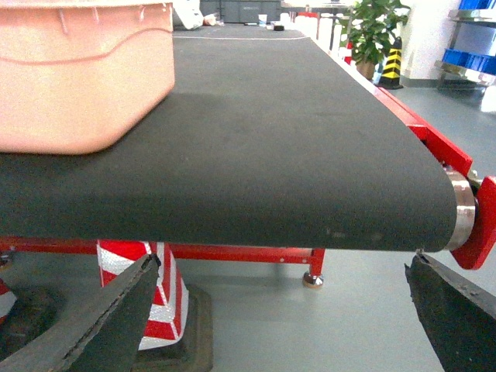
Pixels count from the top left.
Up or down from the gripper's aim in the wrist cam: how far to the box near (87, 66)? up by 2.9 centimeters
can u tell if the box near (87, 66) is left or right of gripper left
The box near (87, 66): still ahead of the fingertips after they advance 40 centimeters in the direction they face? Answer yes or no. no
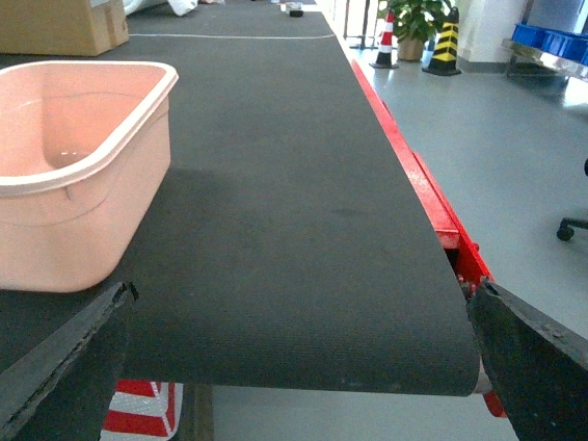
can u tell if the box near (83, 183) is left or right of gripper left
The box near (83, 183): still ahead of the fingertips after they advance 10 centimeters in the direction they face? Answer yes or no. yes
